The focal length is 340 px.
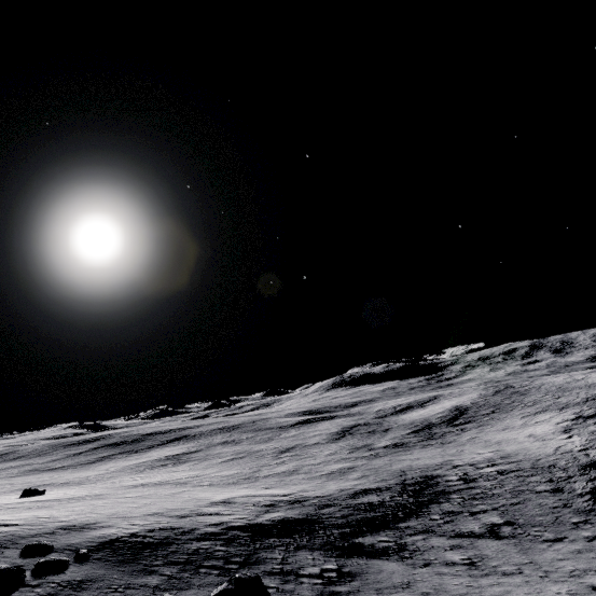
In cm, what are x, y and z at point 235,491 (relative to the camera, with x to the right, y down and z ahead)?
(-492, 1584, 2820)

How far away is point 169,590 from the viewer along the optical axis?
12776 millimetres

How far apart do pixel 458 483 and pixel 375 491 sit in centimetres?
650

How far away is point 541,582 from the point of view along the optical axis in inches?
527

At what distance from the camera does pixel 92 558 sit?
48.7ft

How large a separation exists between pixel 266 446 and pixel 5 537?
42.3 meters

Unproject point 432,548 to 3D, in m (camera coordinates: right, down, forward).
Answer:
(6.76, 12.52, 16.78)

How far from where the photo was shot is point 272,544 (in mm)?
17320

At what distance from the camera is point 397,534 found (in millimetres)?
18678

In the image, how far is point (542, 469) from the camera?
26.5 metres

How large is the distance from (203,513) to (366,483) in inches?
534

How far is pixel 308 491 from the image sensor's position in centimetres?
2734

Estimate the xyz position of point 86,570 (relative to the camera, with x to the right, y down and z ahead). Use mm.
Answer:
(-8096, 10617, 13802)

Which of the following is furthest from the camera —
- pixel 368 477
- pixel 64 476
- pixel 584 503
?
pixel 64 476

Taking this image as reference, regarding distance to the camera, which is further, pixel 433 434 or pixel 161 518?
pixel 433 434

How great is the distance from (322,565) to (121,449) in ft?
253

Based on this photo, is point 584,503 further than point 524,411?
No

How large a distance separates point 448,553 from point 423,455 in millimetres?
21130

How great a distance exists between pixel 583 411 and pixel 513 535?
119 feet

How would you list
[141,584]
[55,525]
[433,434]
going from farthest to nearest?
1. [433,434]
2. [55,525]
3. [141,584]

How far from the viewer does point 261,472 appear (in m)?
36.8

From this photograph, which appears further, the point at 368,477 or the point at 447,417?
the point at 447,417

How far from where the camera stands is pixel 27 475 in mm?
60207
